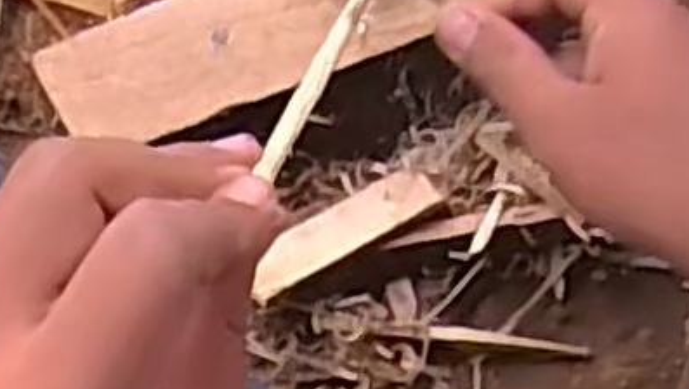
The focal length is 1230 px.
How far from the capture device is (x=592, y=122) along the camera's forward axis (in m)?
0.379

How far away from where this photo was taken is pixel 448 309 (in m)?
0.548

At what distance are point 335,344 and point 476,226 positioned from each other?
0.079 metres

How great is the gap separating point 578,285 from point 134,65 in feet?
0.725

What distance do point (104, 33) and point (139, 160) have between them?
23.8 centimetres

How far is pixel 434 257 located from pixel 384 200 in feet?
0.106

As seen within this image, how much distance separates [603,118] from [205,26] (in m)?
0.192

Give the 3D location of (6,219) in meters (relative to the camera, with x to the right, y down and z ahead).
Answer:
(-0.073, 0.005, 0.266)

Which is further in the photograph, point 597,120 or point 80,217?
point 597,120

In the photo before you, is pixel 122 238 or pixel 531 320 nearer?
pixel 122 238

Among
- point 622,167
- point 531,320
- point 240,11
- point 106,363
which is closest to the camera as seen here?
point 106,363

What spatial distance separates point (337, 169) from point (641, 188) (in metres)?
0.207

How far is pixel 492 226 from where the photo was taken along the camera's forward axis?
20.84 inches

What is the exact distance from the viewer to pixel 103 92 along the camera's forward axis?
50.7 cm

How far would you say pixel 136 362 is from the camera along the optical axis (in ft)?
0.822

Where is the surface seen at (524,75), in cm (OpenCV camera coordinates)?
(5.8, -3.9, 40.0)

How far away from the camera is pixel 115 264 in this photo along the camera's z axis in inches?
9.92

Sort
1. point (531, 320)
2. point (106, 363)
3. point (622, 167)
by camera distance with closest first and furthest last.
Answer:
point (106, 363), point (622, 167), point (531, 320)

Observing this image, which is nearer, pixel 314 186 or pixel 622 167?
pixel 622 167

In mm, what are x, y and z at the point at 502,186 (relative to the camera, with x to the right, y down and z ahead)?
(68, -3, 537)

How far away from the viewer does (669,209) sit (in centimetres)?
35.5

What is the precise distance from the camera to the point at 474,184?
0.539 m

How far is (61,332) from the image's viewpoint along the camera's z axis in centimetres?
25.1
